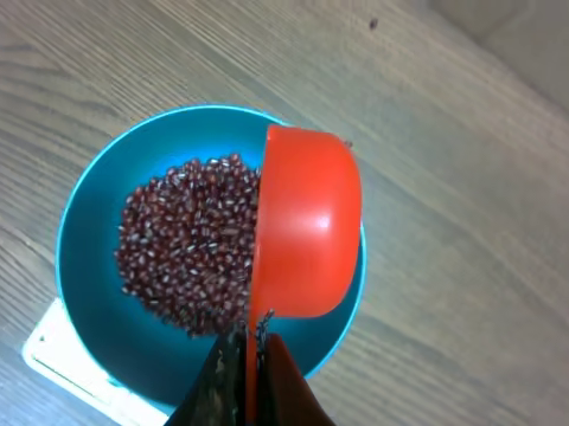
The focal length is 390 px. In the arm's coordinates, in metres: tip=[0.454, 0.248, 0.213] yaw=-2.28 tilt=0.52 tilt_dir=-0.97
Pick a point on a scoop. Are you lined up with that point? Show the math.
Scoop: at (308, 199)
Going straight down, the gripper lands at: (225, 281)
Gap right in the image ≈ 0.013 m
Gap up in the image ≈ 0.039 m
Image right, in the arm's axes = (cos(yaw), sin(yaw)) = (cos(-2.28), sin(-2.28)) = (-0.651, -0.759)
Image up, in the arm's axes = (-sin(yaw), cos(yaw)) = (0.759, -0.651)
Move = gap right · image right + gap up · image up = 0.013 · (-0.651, -0.759) + 0.039 · (0.759, -0.651) = (0.021, -0.035) m
Target = tip + move = (0.454, 0.248) + (0.021, -0.035) = (0.475, 0.213) m
Distance to move = √(0.021² + (-0.035)²) = 0.041 m
Lined up (within 0.02 m)? 0.041 ≥ 0.02, so no
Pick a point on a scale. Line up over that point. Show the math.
Scale: at (56, 355)
Going straight down, the gripper lands at: (225, 281)
Gap right in the image ≈ -0.119 m
Gap up in the image ≈ -0.056 m
Image right, in the arm's axes = (cos(yaw), sin(yaw)) = (cos(-2.28), sin(-2.28)) = (-0.651, -0.759)
Image up, in the arm's axes = (-sin(yaw), cos(yaw)) = (0.759, -0.651)
Move = gap right · image right + gap up · image up = -0.119 · (-0.651, -0.759) + (-0.056) · (0.759, -0.651) = (0.035, 0.127) m
Target = tip + move = (0.454, 0.248) + (0.035, 0.127) = (0.489, 0.375) m
Distance to move = √(0.035² + 0.127²) = 0.132 m
Lined up before the move (within 0.02 m)? 0.132 ≥ 0.02, so no
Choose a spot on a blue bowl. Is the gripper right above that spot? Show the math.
Blue bowl: at (146, 353)
Going straight down, the gripper lands at: (225, 281)
Gap right in the image ≈ -0.049 m
Gap up in the image ≈ -0.041 m
Image right, in the arm's axes = (cos(yaw), sin(yaw)) = (cos(-2.28), sin(-2.28)) = (-0.651, -0.759)
Image up, in the arm's axes = (-sin(yaw), cos(yaw)) = (0.759, -0.651)
Move = gap right · image right + gap up · image up = -0.049 · (-0.651, -0.759) + (-0.041) · (0.759, -0.651) = (0.001, 0.064) m
Target = tip + move = (0.454, 0.248) + (0.001, 0.064) = (0.455, 0.312) m
Distance to move = √(0.001² + 0.064²) = 0.064 m
Lined up (within 0.02 m)? 0.064 ≥ 0.02, so no
